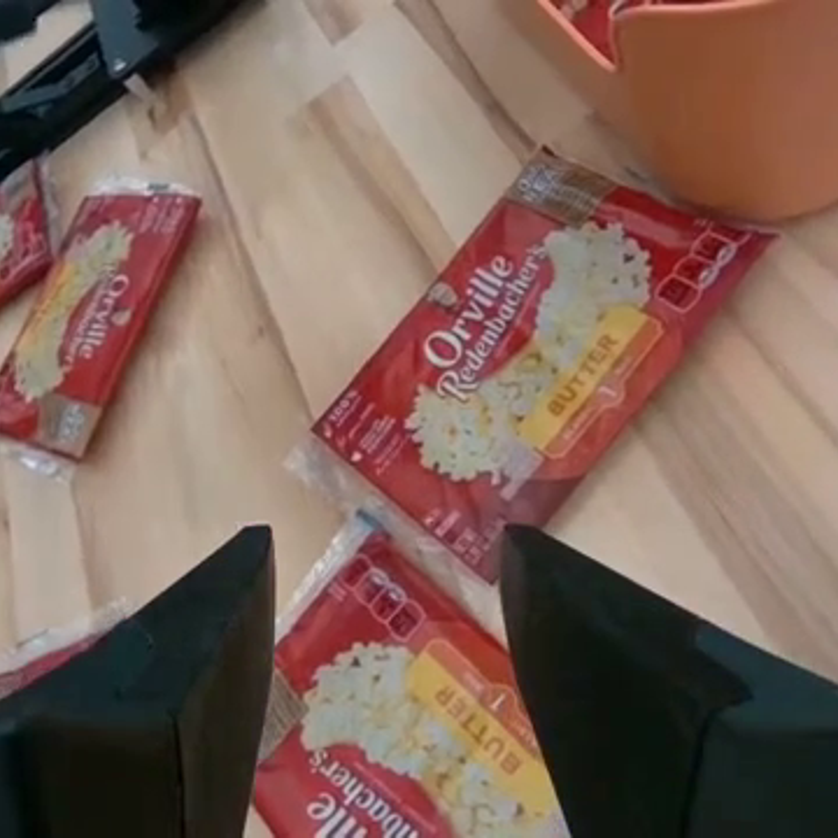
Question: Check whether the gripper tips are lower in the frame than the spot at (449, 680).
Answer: no

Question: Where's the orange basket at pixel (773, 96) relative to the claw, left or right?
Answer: right

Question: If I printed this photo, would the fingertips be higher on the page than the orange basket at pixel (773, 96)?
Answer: no

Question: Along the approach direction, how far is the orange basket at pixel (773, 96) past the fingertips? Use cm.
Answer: 13.1

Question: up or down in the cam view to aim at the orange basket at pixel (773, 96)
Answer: up

